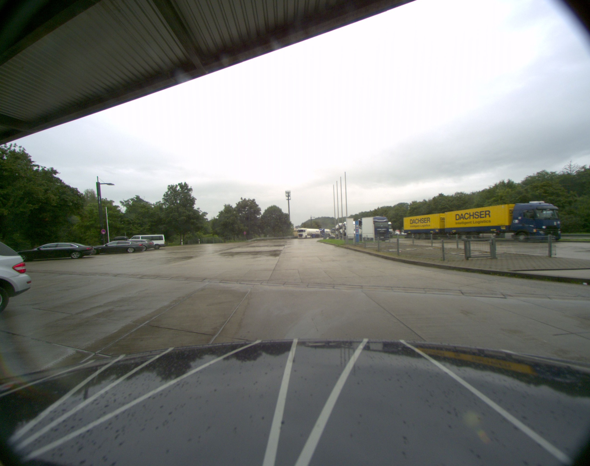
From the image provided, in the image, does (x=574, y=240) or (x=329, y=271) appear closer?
(x=329, y=271)

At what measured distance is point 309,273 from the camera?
28.0 ft

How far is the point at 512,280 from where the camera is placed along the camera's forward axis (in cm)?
629

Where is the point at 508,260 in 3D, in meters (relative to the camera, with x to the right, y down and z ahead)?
(9.08, 1.07, 8.87)

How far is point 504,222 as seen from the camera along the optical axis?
22.0 m

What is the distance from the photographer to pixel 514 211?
2110cm

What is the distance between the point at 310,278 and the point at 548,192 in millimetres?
48716

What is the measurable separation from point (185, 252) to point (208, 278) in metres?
16.7

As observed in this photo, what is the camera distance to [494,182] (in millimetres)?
40751

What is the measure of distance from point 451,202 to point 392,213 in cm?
2006

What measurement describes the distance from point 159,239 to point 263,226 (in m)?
33.5

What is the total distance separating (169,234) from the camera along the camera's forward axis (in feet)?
146

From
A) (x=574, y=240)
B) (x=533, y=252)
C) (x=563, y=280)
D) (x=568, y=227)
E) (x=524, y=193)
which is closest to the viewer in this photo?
(x=563, y=280)

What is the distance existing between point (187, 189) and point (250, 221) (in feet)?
59.9

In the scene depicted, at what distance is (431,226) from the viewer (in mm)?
31858

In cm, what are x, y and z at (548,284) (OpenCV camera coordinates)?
(692, 134, 567)

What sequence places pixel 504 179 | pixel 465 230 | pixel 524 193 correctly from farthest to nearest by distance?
pixel 504 179 > pixel 524 193 > pixel 465 230

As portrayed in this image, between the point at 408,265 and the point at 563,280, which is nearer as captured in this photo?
the point at 563,280

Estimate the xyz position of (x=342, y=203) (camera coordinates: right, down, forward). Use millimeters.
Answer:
(7077, -4784, 31586)

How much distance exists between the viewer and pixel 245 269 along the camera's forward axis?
9722mm

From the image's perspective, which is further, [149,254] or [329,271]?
[149,254]

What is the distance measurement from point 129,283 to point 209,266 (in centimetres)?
369

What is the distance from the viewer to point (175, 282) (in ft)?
25.0
